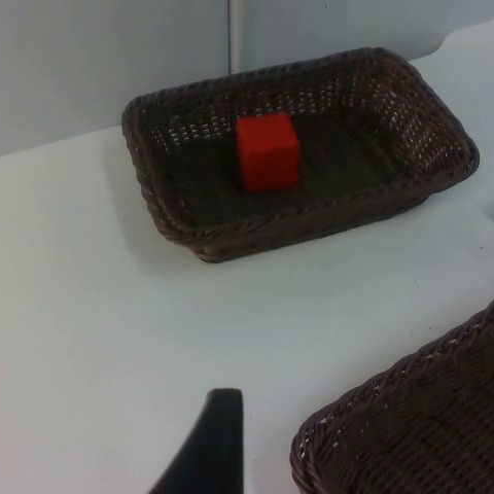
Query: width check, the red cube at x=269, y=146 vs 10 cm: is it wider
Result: No
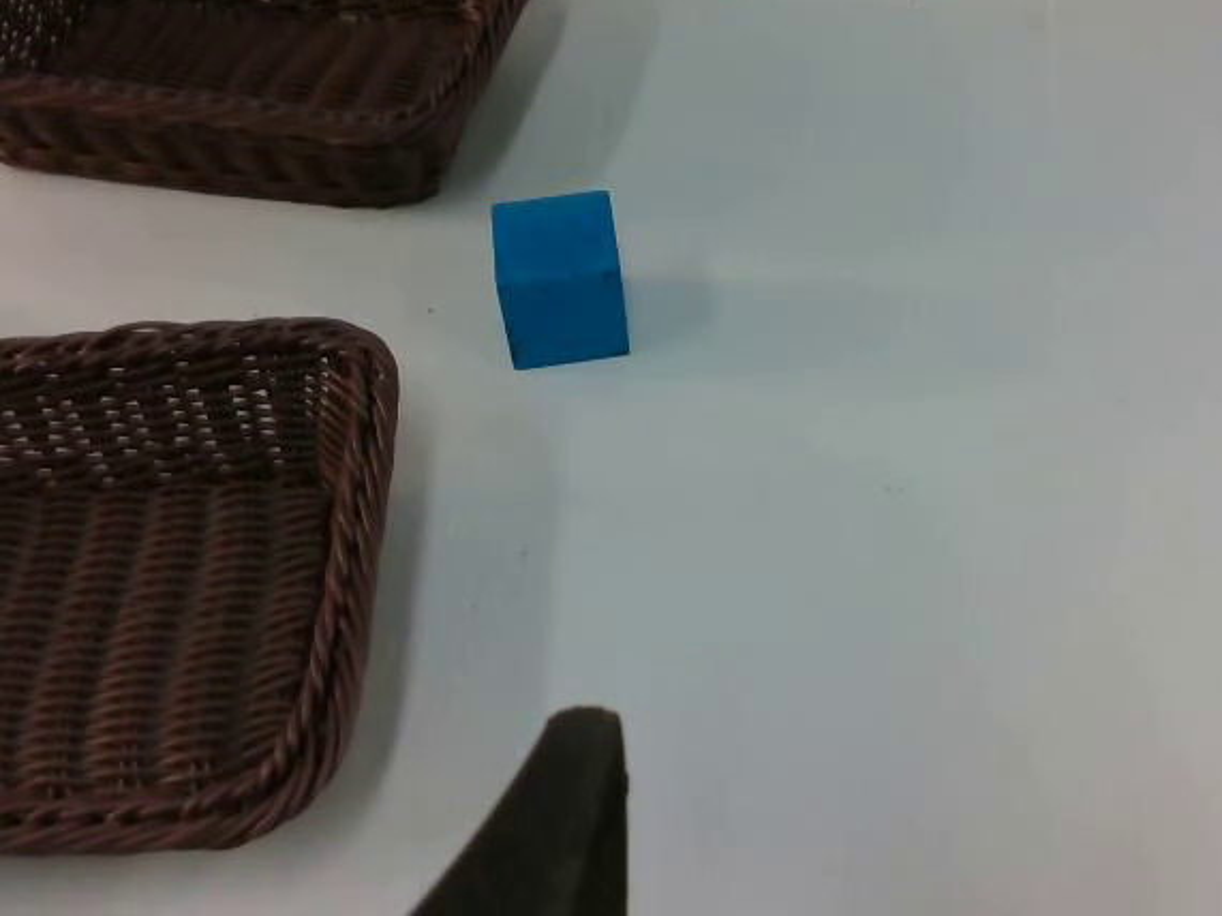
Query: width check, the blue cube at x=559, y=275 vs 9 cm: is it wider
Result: No
